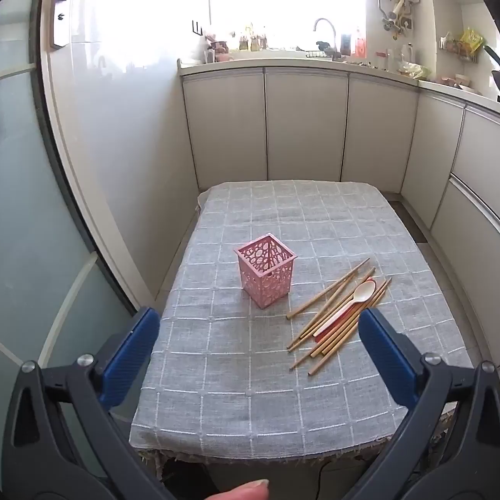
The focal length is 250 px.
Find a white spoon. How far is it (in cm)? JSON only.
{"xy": [365, 290], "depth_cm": 45.1}
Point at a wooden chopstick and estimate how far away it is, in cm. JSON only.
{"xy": [290, 315], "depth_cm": 42.5}
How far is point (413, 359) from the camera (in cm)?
6.4
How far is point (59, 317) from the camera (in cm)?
27.0
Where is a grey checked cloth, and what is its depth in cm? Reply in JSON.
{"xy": [220, 393], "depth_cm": 31.9}
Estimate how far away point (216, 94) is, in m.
0.97
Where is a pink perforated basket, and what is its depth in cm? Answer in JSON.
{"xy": [259, 282], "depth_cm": 38.3}
